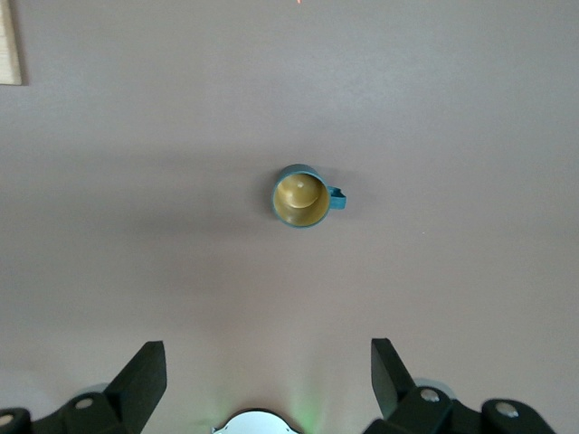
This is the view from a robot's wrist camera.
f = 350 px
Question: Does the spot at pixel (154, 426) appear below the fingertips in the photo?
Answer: yes

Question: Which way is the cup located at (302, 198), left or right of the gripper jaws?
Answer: right

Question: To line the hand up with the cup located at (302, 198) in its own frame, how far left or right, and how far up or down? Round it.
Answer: right 0.03 m; up 0.04 m

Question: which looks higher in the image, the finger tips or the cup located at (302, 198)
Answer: the cup located at (302, 198)

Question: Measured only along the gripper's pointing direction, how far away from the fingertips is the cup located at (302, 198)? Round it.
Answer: 0.42 m

